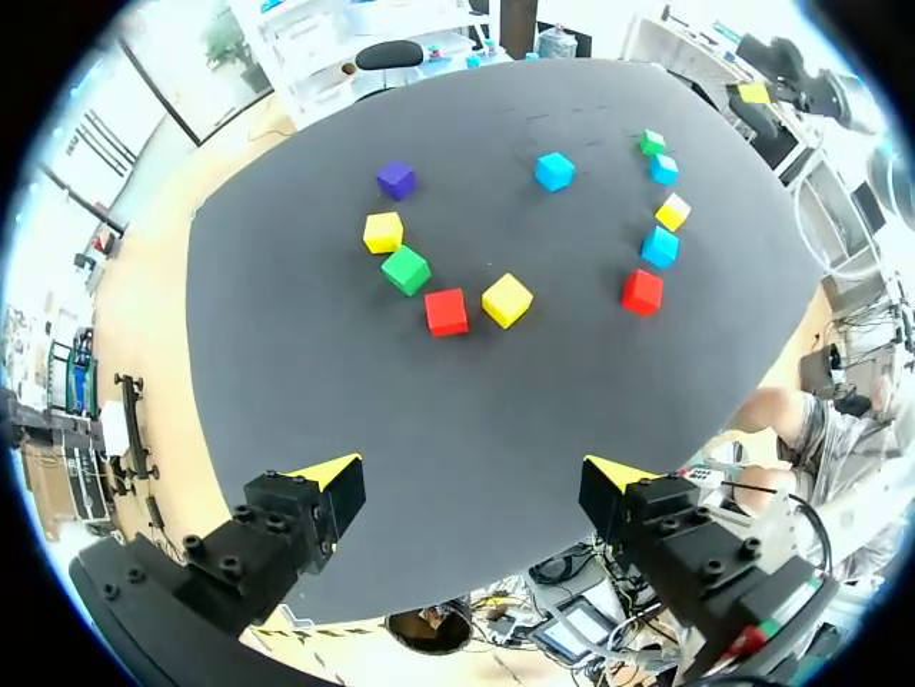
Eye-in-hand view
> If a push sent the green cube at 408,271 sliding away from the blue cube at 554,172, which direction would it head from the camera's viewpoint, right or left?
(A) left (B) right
A
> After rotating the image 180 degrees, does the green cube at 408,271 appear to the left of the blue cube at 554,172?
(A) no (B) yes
A
